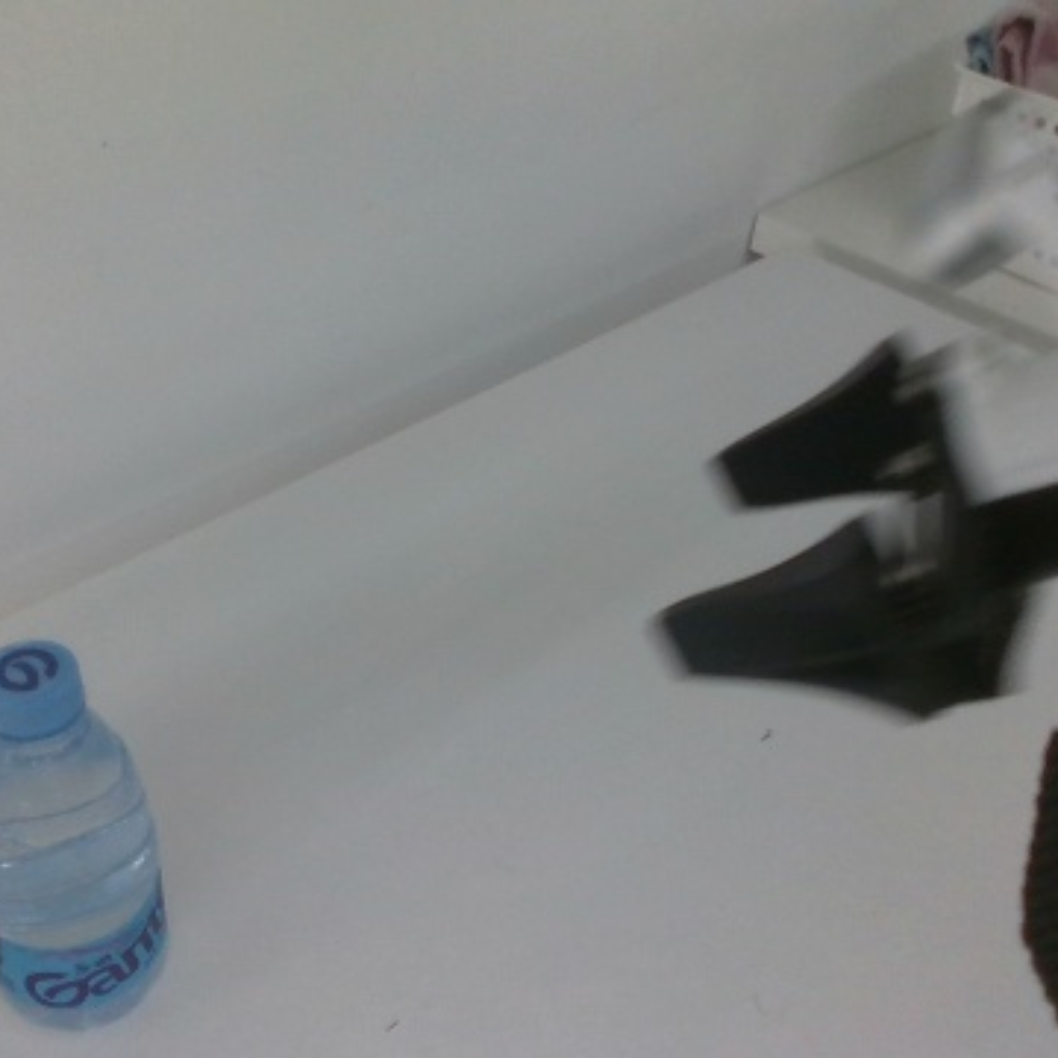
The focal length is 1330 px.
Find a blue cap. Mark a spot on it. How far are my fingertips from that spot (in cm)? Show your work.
Where the fingertips would meet: pixel (509, 855), depth ≈ 11.9 cm
Blue cap: pixel (30, 695), depth ≈ 41.1 cm
Ahead = object depth - fingertip depth = 41.1 - 11.9 = 29.2 cm
Right of the fingertips ≈ -13.8 cm
Down from the fingertips ≈ 2.1 cm
Distance = sqrt(ahead^2 + right^2 + down^2) = sqrt(29.2^2 + (-13.8)^2 + 2.1^2) = 32.4 cm
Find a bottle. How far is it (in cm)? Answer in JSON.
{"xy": [57, 794], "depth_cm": 43.0}
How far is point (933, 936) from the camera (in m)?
0.550
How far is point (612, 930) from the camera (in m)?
0.546
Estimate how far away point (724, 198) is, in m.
1.046
